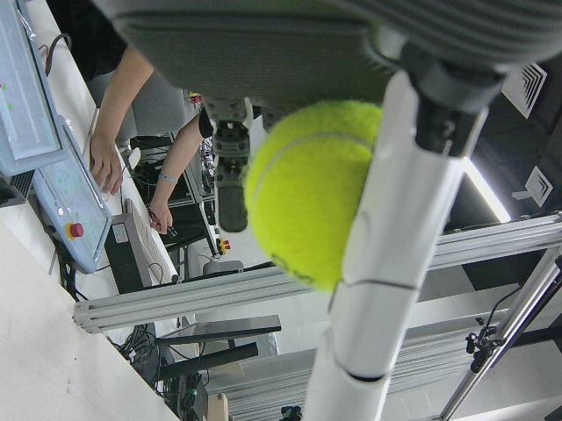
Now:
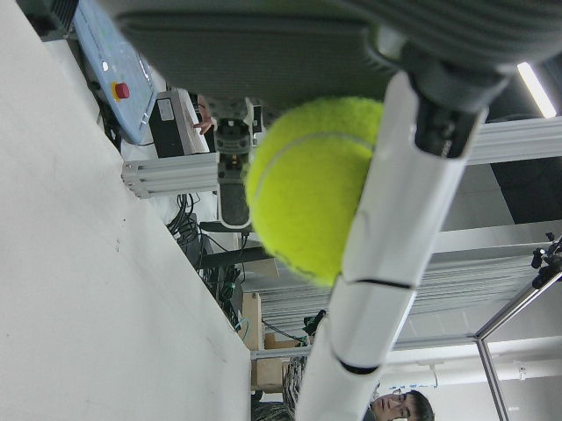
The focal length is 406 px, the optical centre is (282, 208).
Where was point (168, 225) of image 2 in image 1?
[121, 348]
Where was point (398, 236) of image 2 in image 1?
moved
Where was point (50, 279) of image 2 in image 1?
out of view
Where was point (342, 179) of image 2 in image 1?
moved
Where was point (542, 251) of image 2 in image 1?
[473, 337]
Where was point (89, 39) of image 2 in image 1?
[45, 192]
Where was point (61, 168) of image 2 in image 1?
[14, 328]
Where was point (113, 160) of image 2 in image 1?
[65, 304]
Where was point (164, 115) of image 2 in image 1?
[119, 238]
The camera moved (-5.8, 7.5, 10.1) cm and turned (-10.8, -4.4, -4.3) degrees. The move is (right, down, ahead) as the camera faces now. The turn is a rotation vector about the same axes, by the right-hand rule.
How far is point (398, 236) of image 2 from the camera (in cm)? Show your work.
Same point in image 1: it moved, so can't triangulate
Estimated depth: about 9.5 cm
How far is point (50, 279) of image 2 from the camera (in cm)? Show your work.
Same point in image 1: out of view, so can't triangulate
Estimated depth: about 43.4 cm
